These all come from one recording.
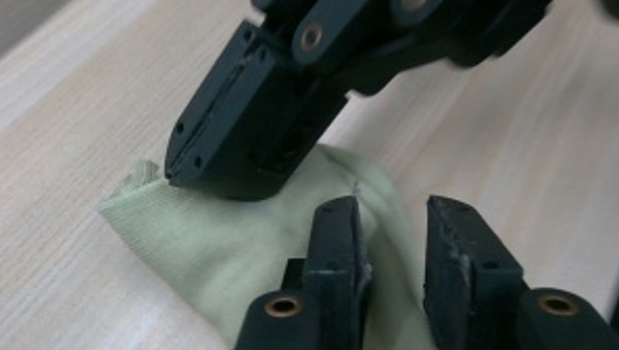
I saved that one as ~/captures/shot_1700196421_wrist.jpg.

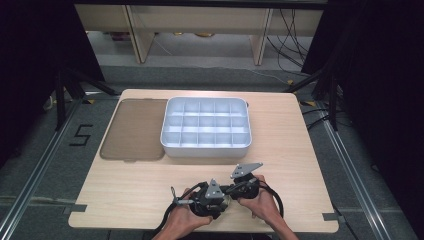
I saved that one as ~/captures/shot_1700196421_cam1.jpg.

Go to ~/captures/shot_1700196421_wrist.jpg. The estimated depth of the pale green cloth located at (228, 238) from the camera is 0.11 m.
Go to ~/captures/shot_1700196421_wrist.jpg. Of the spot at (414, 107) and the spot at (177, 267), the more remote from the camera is the spot at (414, 107).
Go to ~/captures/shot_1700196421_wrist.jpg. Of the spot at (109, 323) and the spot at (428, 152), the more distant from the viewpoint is the spot at (428, 152).
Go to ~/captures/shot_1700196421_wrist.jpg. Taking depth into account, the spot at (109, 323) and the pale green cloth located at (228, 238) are 0.05 m apart.
